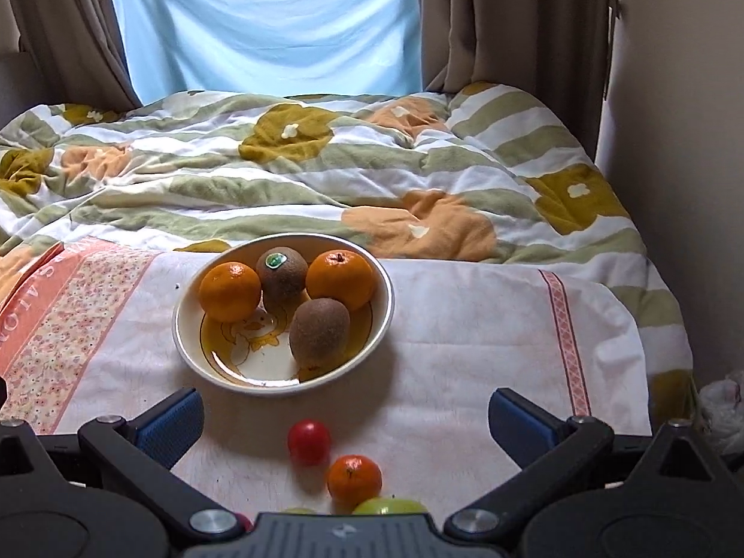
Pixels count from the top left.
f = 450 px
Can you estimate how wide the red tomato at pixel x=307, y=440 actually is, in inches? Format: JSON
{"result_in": 1.2}
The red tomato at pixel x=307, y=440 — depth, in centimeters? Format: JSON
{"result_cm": 30.4}
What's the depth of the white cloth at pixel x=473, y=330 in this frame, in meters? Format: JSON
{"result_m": 0.400}
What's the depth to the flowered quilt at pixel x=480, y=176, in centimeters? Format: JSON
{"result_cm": 86.9}
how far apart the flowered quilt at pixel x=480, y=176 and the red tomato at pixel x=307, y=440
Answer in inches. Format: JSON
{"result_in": 28.7}
